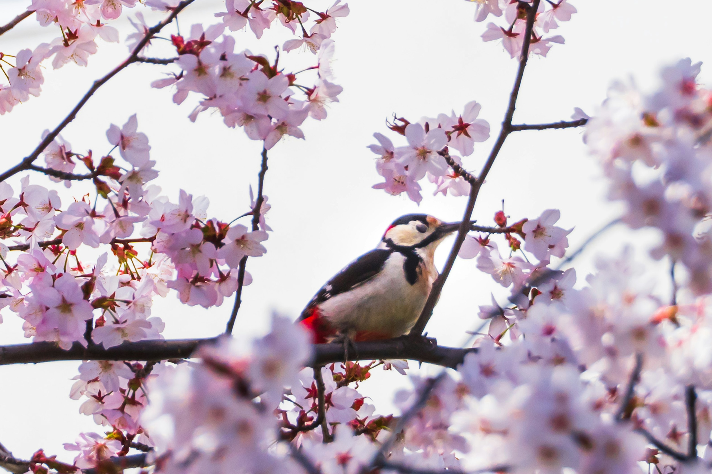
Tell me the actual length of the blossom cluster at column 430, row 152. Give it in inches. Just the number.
3.9

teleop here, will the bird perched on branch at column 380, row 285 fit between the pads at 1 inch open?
No

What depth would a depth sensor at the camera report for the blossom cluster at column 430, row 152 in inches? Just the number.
34.2

